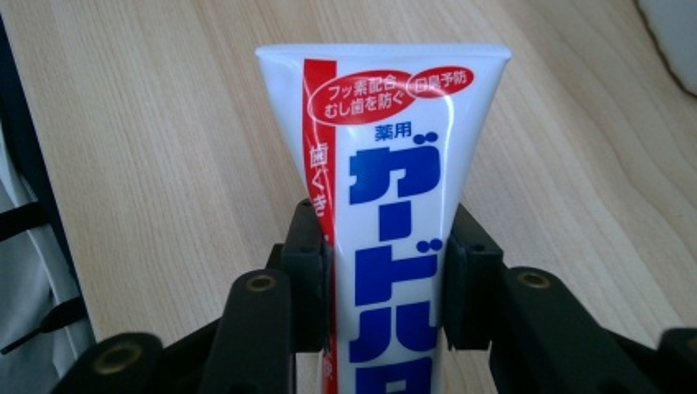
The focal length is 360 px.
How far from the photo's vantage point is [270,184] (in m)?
0.151

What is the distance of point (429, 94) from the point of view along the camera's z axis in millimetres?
72

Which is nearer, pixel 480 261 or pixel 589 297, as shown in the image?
pixel 480 261

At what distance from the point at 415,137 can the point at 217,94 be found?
11.5 centimetres

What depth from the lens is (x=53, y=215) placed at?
6.77 inches

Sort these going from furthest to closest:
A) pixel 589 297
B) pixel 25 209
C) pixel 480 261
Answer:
1. pixel 25 209
2. pixel 589 297
3. pixel 480 261

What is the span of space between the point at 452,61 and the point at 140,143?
0.139 m

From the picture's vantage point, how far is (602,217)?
14.9 cm

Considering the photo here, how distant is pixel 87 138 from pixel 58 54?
4.4 cm

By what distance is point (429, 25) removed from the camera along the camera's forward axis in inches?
6.46

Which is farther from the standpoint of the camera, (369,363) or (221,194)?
(221,194)

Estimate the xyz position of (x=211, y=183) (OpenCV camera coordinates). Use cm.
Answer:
(-5.8, -0.6, 15.1)

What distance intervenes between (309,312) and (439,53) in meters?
0.060

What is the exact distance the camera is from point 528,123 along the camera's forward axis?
15.6 centimetres

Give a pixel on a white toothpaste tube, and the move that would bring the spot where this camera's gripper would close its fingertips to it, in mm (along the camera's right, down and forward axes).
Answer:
(387,197), offset (0, -8, -35)

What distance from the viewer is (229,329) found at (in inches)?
2.25

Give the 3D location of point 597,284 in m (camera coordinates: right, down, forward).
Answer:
(0.102, 0.035, 0.144)

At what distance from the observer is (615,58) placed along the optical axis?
6.37 inches
